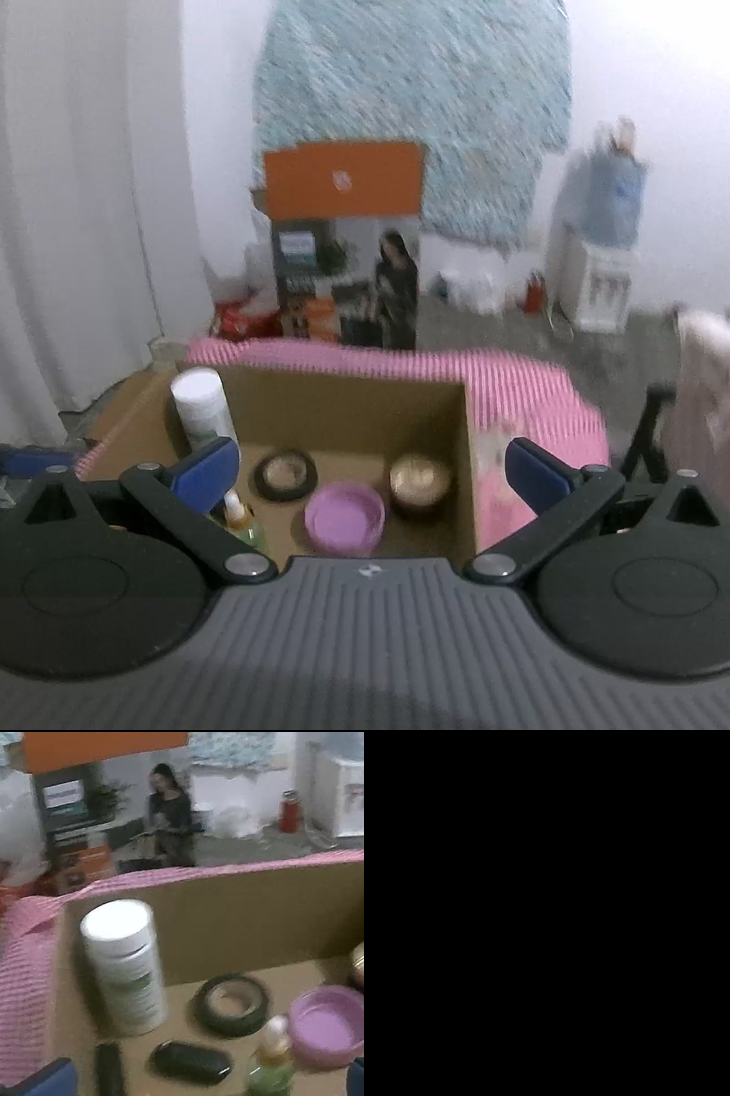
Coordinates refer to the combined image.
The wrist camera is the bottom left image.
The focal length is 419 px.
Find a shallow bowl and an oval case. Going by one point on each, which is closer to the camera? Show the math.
Shallow bowl: pixel (332, 1025), depth ≈ 34.1 cm
Oval case: pixel (191, 1061), depth ≈ 30.9 cm
Comparison: 30.9 < 34.1
Closer: oval case
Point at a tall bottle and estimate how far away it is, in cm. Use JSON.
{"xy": [125, 969], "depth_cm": 30.2}
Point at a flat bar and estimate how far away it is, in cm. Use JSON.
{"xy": [111, 1095], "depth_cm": 28.4}
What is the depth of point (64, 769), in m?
0.925
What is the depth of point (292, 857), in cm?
152.1
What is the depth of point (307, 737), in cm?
156.1
